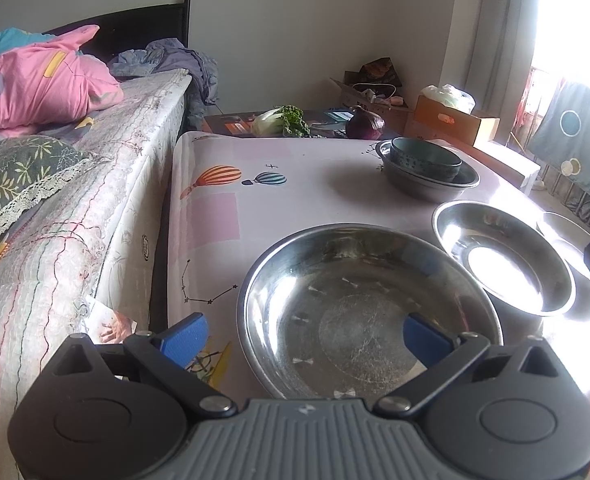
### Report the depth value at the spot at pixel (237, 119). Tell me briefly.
835 mm or so.

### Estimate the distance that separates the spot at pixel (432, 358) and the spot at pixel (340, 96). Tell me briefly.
approx 2115 mm

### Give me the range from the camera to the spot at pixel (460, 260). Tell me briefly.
Maybe 307 mm.

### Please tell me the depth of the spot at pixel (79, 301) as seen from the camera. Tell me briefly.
Approximately 169 mm.

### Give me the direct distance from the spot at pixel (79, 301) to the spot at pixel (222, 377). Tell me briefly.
Close to 115 mm.

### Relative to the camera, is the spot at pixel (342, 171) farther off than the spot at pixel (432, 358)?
yes

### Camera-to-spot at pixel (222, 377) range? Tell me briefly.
190 mm or so.

